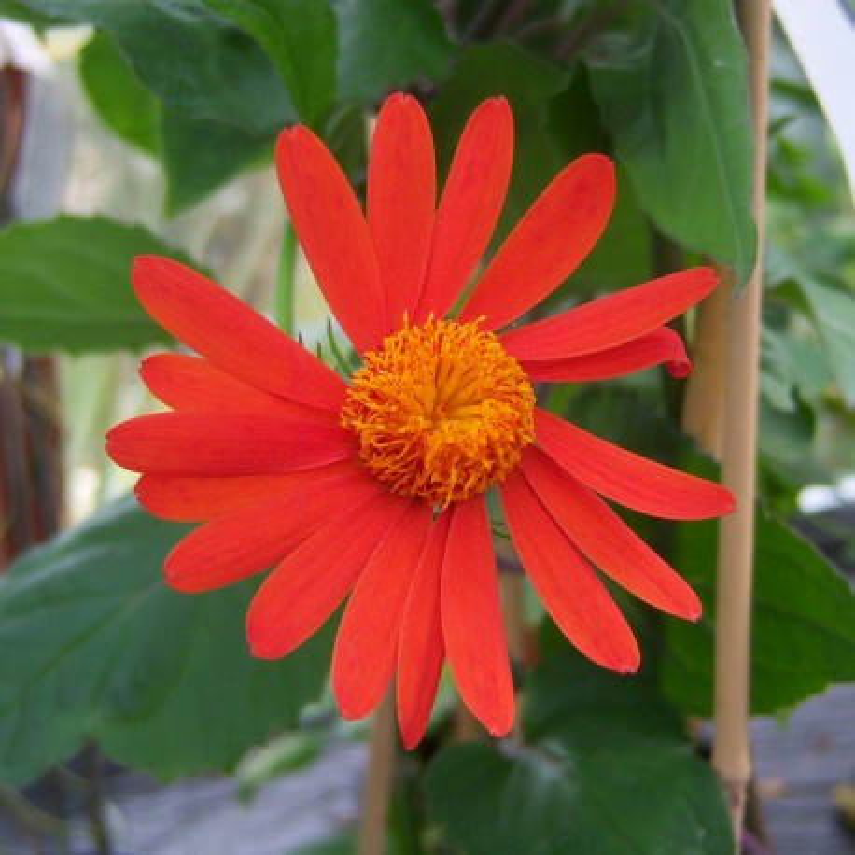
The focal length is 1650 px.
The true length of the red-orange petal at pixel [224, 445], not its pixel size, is 2.7 cm.
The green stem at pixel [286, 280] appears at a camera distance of 23.0 cm.
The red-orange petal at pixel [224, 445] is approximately 0.7 cm in width.
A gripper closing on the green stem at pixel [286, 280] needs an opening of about 0.2 cm.
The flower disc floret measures 2.2 cm across.
